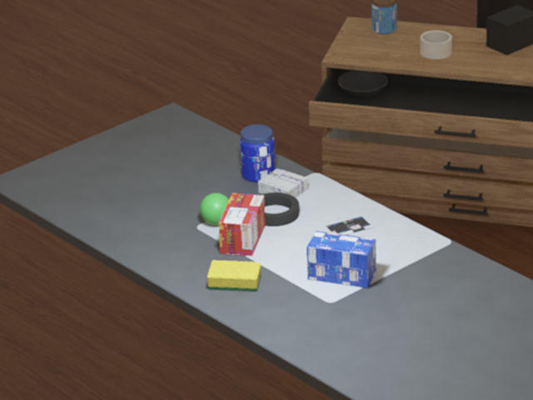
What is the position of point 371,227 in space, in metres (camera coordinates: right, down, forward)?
(0.218, 0.057, 4.581)

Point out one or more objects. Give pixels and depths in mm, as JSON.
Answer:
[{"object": "card", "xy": [350, 226], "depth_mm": 4587}]

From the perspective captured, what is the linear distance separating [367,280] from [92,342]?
5.439 feet

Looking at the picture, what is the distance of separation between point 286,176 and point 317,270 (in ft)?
1.296

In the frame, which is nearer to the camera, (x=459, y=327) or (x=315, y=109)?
(x=459, y=327)

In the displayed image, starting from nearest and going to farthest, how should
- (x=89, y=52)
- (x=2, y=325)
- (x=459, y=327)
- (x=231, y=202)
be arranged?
(x=459, y=327) < (x=231, y=202) < (x=2, y=325) < (x=89, y=52)

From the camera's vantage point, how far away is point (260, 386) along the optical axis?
5.657 metres

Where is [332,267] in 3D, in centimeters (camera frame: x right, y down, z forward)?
(13.2, 13.4, 437.2)

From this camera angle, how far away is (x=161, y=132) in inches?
196.46

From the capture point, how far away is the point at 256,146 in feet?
15.491

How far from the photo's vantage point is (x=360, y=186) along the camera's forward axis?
631.0cm

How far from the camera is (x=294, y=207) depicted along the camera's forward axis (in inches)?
181.69

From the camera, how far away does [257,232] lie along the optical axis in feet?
14.848

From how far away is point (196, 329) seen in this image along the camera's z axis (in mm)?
5903

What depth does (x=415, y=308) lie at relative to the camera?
430.1 cm

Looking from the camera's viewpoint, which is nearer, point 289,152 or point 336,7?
point 289,152

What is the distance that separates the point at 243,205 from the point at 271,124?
2.422 metres

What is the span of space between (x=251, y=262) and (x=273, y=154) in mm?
414
